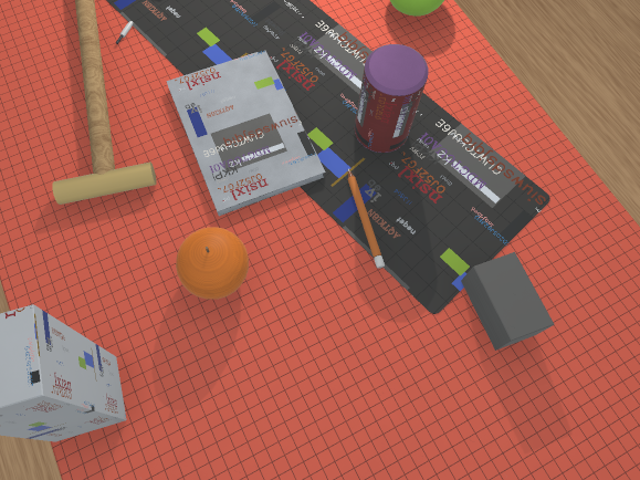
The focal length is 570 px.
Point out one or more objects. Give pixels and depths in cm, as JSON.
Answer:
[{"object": "hammer", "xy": [97, 115], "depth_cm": 65.8}, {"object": "book", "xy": [244, 132], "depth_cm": 67.2}, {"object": "can", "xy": [389, 96], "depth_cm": 57.6}]

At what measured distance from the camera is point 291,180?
650mm

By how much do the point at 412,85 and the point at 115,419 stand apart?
0.436m

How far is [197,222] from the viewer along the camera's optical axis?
2.103 feet

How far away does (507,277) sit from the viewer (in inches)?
22.77

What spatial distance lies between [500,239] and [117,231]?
431 mm

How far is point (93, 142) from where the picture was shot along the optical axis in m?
0.646

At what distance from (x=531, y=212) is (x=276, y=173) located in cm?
29.6

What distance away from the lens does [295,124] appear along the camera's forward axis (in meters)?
0.678

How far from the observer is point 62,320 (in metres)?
0.594

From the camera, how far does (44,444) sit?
1.257 m

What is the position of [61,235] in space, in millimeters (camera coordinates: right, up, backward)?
(-291, 6, -629)

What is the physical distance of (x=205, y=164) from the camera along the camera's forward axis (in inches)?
25.73

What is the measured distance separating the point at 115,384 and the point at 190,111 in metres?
0.326

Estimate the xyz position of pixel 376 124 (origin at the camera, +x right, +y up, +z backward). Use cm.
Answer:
(6.2, 12.9, -62.7)
